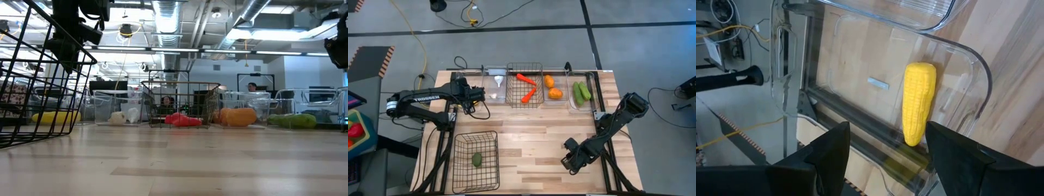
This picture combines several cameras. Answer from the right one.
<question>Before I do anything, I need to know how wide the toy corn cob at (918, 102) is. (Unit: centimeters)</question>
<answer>That'd be about 3.9 centimeters.</answer>
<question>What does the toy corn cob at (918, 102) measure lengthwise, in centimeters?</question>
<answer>Somewhere around 12.1 centimeters.</answer>
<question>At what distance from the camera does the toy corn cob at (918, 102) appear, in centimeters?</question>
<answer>I'd estimate 23.3 centimeters.</answer>
